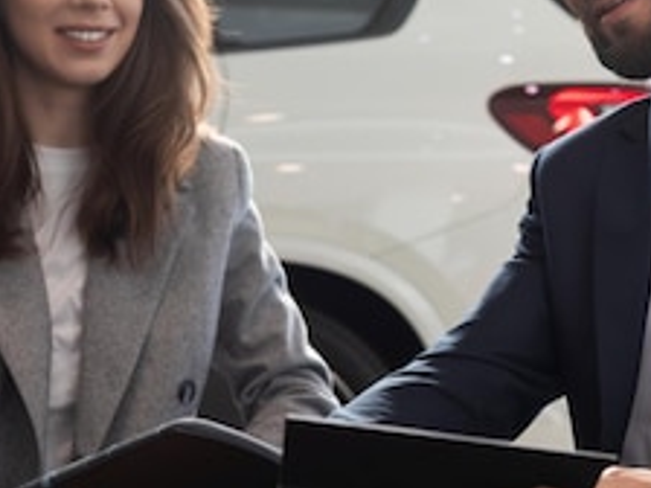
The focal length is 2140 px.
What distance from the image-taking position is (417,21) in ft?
12.9

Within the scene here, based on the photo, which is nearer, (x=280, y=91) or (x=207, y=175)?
(x=207, y=175)

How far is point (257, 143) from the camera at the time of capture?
3.89 meters

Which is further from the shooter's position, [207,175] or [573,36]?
[573,36]

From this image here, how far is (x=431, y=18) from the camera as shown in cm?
393

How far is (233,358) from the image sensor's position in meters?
2.61

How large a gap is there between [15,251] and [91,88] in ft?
0.82

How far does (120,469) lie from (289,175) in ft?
7.23

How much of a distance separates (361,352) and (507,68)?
1.91 ft

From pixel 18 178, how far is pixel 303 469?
1.02 meters

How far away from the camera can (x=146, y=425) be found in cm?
248

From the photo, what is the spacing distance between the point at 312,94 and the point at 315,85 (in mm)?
18

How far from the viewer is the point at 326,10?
4.00 m

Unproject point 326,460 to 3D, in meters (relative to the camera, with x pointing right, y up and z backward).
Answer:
(0.00, -0.15, -1.51)

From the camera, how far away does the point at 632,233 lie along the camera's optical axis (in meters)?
2.12

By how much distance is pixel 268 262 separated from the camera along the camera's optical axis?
8.69 ft

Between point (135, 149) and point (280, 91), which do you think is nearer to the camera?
point (135, 149)

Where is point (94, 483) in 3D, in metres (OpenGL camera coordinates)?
(-0.18, -0.19, -1.69)

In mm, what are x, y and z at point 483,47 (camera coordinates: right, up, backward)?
(288, 356, -3891)

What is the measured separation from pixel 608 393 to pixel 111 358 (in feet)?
2.07

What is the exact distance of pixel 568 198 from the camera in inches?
87.0
